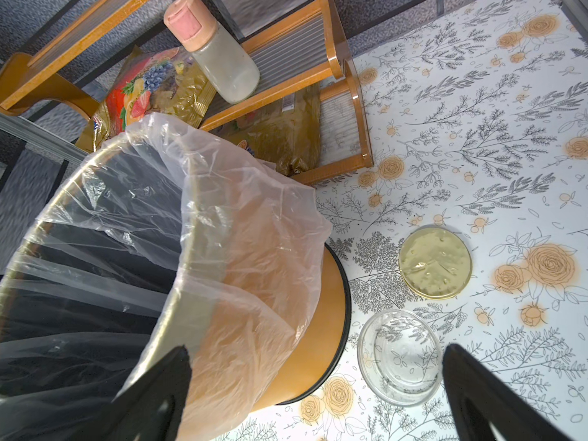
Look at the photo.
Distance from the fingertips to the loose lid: 27.2 cm.
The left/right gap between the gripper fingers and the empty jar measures 10.2 cm to the right.
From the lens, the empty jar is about 30.8 cm away.
